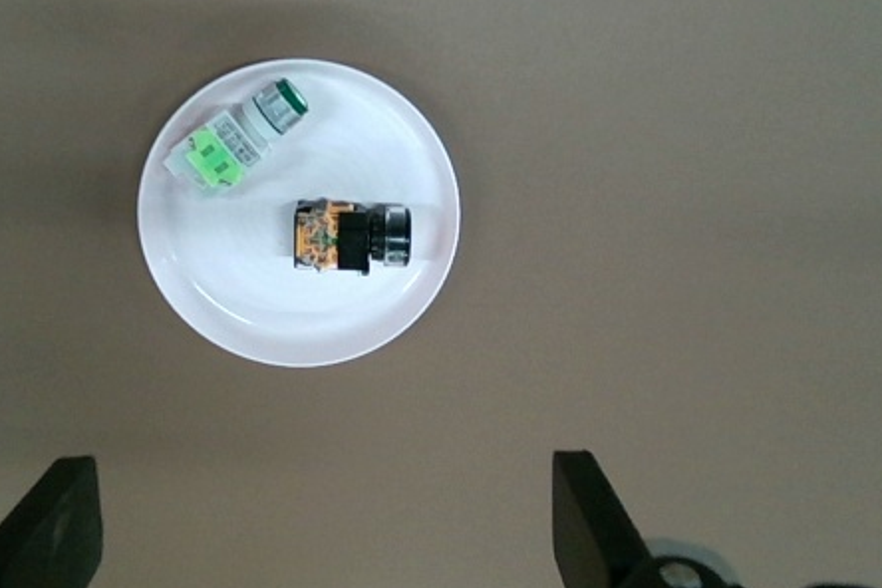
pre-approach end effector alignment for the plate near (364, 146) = Right: 0.007 m, then up: 0.051 m
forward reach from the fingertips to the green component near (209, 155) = 0.262 m
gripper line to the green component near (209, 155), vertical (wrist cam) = Up: 0.047 m
